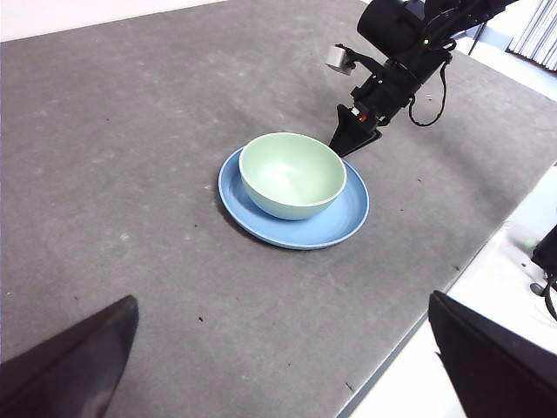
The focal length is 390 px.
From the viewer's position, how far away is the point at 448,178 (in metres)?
0.624

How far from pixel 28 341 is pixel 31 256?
9.6cm

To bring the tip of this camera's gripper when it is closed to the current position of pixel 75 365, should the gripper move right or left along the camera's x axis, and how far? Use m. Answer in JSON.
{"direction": "left", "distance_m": 0.049}

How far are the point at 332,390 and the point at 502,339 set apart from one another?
1.038 feet

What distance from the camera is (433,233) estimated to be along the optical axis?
1.757 ft

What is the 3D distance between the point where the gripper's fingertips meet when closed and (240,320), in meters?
0.297

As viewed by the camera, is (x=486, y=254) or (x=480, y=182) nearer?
(x=486, y=254)

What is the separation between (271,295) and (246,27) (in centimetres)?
66.0

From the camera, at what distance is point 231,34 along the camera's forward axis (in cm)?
83.0

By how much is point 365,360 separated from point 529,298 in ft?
0.775

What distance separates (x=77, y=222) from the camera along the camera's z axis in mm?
452

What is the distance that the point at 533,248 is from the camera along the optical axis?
542mm

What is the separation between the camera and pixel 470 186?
619 millimetres

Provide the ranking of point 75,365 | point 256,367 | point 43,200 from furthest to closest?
point 43,200, point 256,367, point 75,365

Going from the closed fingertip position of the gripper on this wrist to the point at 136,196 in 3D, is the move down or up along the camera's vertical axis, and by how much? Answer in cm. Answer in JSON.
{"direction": "up", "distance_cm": 4.6}

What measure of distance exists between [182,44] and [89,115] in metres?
0.271

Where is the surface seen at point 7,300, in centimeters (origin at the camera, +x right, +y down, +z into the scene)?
(-26.5, 8.7, 37.8)

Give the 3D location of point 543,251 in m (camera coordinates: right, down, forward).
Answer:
(0.334, 0.054, 0.513)

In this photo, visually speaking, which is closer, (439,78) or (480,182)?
(480,182)

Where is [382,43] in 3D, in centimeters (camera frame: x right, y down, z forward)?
(11.9, -20.3, 48.5)

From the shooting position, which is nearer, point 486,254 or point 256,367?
point 256,367

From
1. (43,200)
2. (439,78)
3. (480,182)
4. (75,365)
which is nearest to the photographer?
(75,365)

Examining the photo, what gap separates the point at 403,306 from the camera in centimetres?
44.9

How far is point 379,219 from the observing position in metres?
0.538

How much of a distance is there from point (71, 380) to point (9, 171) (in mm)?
495

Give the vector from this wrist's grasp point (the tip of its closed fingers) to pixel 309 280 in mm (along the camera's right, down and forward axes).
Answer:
(27, 52, 328)

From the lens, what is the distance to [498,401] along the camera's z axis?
8.8cm
